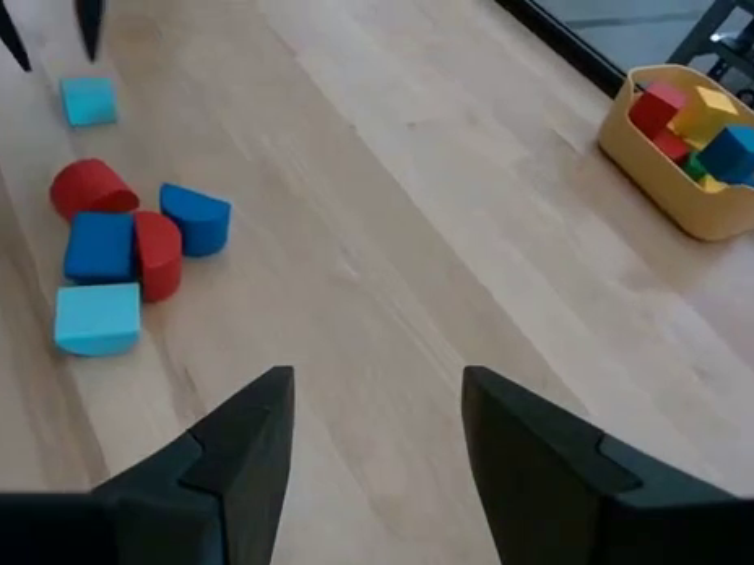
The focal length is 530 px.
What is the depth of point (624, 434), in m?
0.293
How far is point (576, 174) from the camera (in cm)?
43.2
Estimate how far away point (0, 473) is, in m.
0.213
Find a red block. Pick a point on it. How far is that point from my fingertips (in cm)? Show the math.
Where the fingertips would meet: at (378, 384), depth ~ 10.9 cm
Red block: at (156, 229), depth ~ 26.4 cm
Forward = object depth - fingertip depth = 26.4 - 10.9 = 15.5 cm
Right of the fingertips ~ -9.6 cm
Down from the fingertips ~ -5.1 cm
Straight-line distance = sqrt(forward**2 + right**2 + down**2) = sqrt(15.5**2 + (-9.6)**2 + (-5.1)**2) = 18.9 cm
